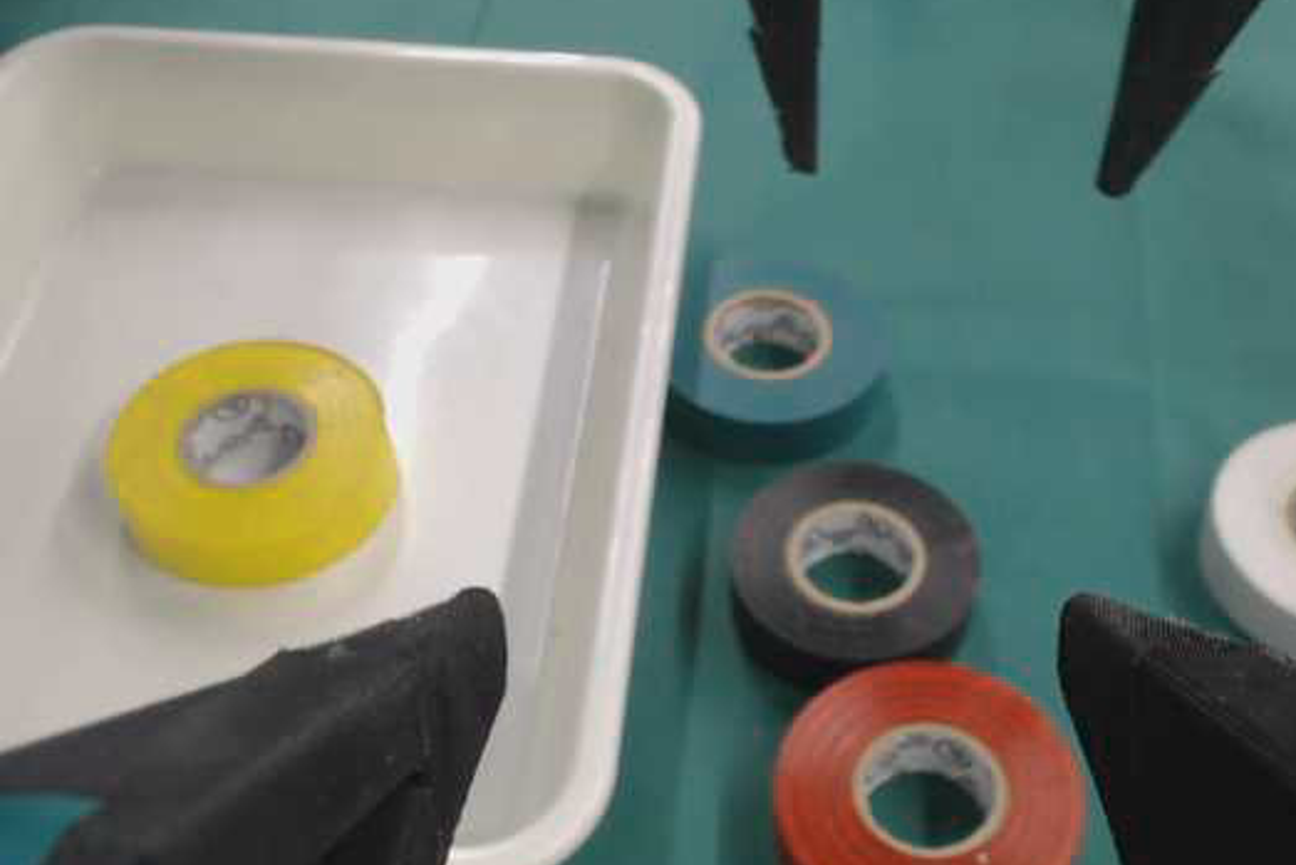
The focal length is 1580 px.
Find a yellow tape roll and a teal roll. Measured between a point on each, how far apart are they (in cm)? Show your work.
Yellow tape roll: at (251, 464), depth ≈ 44.2 cm
Teal roll: at (784, 355), depth ≈ 48.1 cm
Gap in the image plane ≈ 15.4 cm
Depth gap = 48.1 − 44.2 = 3.9 cm
Distance = √(gap in the image plane² + depth gap²) = √(15.4² + 3.9²) = 15.9 cm
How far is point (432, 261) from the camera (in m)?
0.504
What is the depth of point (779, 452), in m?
0.455
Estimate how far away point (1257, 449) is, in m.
0.445
